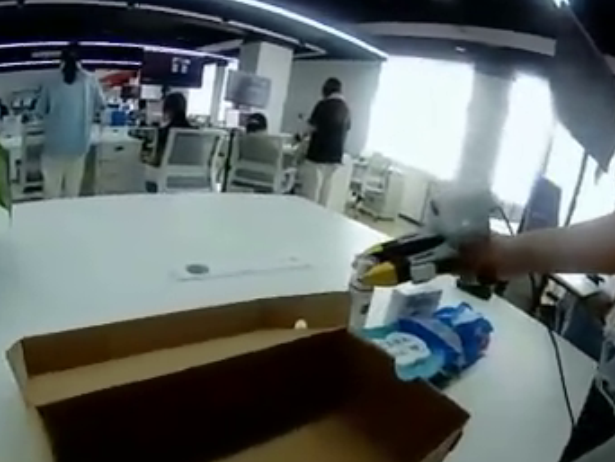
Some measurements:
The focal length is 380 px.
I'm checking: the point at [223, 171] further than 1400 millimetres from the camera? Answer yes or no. yes
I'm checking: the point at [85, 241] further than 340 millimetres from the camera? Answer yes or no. yes
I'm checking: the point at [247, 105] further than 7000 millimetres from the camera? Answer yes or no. no
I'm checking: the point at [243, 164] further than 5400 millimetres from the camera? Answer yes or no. no
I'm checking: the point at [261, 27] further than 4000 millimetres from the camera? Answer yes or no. yes
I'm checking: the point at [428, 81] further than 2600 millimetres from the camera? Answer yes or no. yes
